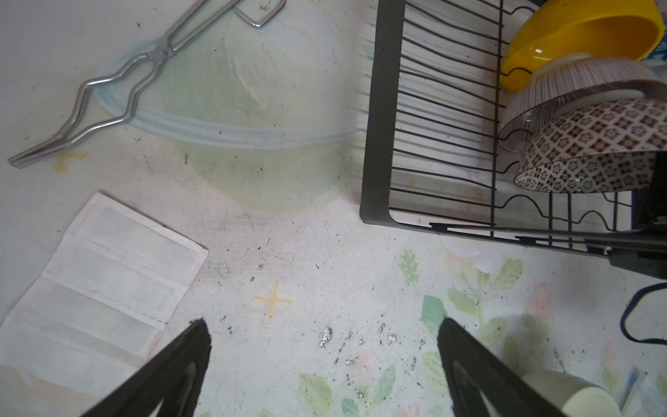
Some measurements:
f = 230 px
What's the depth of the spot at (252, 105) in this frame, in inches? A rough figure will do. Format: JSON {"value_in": 8}
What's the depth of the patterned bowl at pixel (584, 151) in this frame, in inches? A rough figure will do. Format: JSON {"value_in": 7}
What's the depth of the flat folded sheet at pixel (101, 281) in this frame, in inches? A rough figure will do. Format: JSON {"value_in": 7}
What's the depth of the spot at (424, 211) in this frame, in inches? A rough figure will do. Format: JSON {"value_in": 10}
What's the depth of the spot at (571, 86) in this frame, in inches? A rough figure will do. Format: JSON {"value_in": 8}
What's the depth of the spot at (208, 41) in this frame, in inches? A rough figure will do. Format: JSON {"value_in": 8}
